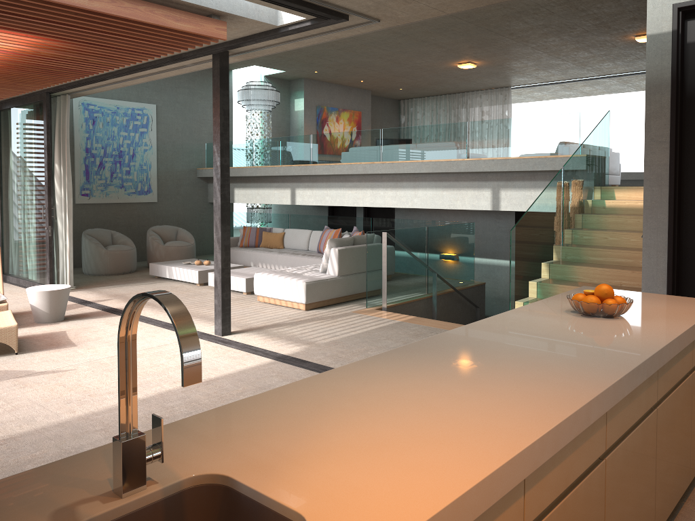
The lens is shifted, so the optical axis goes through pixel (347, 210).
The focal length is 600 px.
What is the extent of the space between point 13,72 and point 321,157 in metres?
5.68

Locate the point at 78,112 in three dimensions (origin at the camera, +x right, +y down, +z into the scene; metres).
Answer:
(-5.12, -1.86, 11.40)

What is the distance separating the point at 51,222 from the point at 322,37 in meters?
5.82

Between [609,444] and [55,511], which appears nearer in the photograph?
[55,511]

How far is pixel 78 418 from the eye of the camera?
4.06 meters

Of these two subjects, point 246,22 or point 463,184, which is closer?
point 246,22

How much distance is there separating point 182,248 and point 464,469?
10.6 meters

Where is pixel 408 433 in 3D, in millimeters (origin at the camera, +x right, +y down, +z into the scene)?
(160, 588, 1580)

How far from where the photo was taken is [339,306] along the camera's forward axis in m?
7.75

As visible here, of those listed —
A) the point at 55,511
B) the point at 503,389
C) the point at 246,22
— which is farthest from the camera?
the point at 246,22

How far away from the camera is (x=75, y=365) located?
208 inches

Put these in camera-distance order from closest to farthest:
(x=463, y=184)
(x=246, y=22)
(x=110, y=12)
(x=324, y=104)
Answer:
(x=110, y=12)
(x=246, y=22)
(x=463, y=184)
(x=324, y=104)

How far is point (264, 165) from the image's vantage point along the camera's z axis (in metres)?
12.2

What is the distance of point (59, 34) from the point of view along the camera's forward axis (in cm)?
480

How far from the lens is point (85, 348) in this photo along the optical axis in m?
5.84

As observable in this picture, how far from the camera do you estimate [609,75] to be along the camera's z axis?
579 inches

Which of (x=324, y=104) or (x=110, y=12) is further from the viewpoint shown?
(x=324, y=104)

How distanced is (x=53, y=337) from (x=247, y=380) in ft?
8.72

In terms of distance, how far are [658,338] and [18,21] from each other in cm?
457

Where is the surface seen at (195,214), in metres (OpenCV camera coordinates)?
(-3.41, 0.10, 13.43)

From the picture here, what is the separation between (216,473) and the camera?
1.36 m

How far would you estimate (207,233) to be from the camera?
1369 centimetres

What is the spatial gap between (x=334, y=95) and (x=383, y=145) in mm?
6239
